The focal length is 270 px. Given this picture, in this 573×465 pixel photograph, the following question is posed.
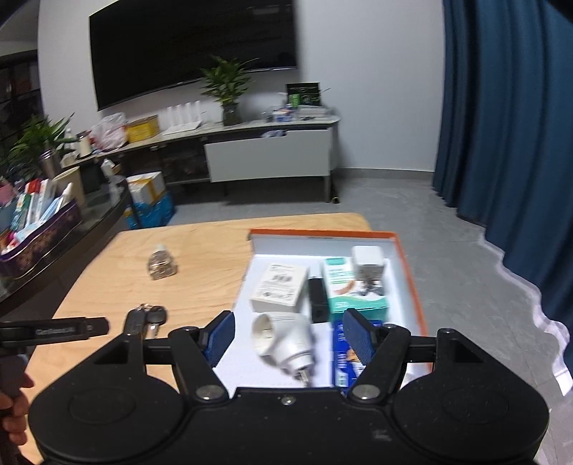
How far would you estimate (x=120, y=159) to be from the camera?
51.89 inches

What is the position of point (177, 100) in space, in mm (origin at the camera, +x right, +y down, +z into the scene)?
(-709, -964, 1408)

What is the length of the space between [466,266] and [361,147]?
3.381ft

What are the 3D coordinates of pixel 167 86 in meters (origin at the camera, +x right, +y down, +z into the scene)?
(-0.755, -1.031, 1.311)

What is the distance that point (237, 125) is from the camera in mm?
1298

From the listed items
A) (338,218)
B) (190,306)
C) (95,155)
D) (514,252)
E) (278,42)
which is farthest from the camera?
(95,155)

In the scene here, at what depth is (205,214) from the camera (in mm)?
1432

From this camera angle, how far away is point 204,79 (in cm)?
120.6

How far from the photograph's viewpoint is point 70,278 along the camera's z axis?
16.31 inches

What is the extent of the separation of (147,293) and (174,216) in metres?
1.17

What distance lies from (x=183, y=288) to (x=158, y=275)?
59mm

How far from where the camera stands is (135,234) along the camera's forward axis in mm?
544

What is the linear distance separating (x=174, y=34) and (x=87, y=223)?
139.7cm

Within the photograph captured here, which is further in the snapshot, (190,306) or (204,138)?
(204,138)

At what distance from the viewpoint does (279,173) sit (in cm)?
129.6

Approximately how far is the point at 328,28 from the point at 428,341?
1.70 meters

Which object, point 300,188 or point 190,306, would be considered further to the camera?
point 300,188

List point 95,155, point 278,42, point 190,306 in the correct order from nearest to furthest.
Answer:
point 190,306, point 278,42, point 95,155

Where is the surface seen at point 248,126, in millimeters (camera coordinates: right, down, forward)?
(-203, -630, 1236)

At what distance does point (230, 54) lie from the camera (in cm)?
120.0

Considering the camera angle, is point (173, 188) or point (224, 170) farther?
point (173, 188)

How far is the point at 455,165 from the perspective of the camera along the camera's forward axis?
124.3 cm

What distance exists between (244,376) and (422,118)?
1.78 metres
